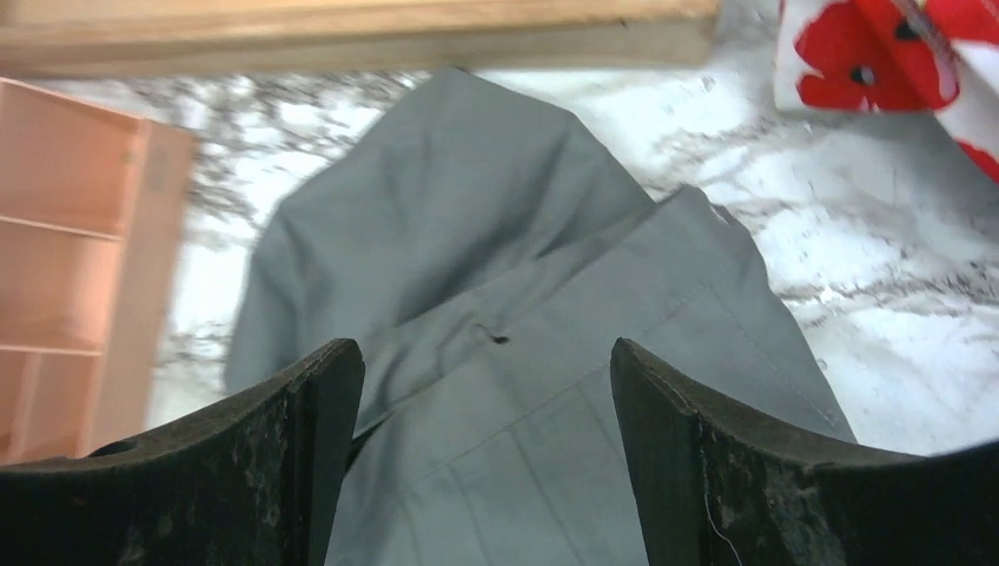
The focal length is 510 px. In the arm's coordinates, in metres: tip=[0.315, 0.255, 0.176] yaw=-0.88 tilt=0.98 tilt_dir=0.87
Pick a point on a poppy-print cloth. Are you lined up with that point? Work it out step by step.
Poppy-print cloth: at (875, 56)
Going straight down, the gripper lands at: (544, 342)
Gap right in the image ≈ 0.144 m
Gap up in the image ≈ 0.119 m
Image right, in the arm's axes = (cos(yaw), sin(yaw)) = (cos(-0.88), sin(-0.88)) = (0.637, -0.771)
Image up, in the arm's axes = (-sin(yaw), cos(yaw)) = (0.771, 0.637)
Move = gap right · image right + gap up · image up = 0.144 · (0.637, -0.771) + 0.119 · (0.771, 0.637) = (0.183, -0.035) m
Target = tip + move = (0.315, 0.255) + (0.183, -0.035) = (0.498, 0.220) m
Length of the move = √(0.183² + (-0.035)²) = 0.186 m
Lined up (within 0.02 m)? 0.186 ≥ 0.02, so no
